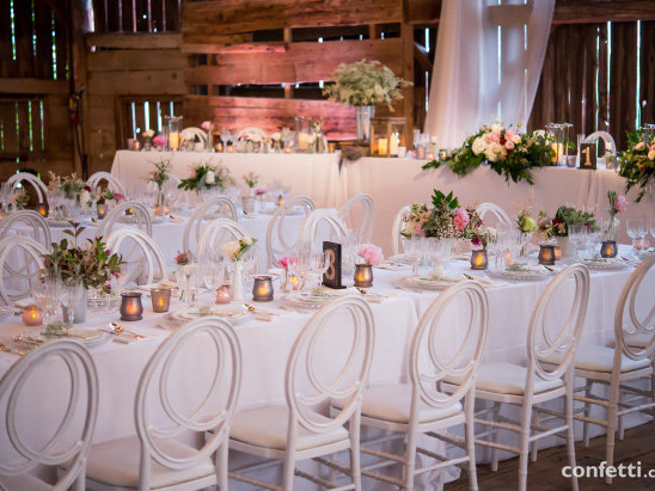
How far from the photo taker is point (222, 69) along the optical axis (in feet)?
37.4

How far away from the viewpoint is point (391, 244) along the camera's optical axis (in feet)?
27.0

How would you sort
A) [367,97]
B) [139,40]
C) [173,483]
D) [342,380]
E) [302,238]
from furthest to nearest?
[139,40] > [367,97] > [302,238] > [342,380] > [173,483]

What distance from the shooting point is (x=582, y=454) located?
466 centimetres

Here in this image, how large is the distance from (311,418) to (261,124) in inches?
315

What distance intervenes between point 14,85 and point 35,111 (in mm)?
608

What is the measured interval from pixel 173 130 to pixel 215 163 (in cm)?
80

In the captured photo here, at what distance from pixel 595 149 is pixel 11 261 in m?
4.05

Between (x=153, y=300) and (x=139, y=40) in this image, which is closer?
(x=153, y=300)

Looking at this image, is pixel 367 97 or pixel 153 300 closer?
pixel 153 300

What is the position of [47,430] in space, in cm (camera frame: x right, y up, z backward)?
(-92, -61, -316)

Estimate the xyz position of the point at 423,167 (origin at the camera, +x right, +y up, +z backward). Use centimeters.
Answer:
(79, 64, -784)

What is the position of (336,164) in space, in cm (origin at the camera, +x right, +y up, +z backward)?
(8, 74, -869)

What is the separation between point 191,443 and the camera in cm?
351

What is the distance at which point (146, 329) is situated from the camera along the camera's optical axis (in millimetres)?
3585

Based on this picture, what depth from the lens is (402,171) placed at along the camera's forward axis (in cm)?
810

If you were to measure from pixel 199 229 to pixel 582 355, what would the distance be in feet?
9.43

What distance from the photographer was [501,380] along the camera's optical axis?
4021 millimetres

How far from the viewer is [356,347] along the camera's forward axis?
11.3 ft

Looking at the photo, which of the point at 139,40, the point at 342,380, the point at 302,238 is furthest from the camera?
the point at 139,40

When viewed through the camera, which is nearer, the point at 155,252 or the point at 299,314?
the point at 299,314

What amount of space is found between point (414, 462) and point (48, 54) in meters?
11.4

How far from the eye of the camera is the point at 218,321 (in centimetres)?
295
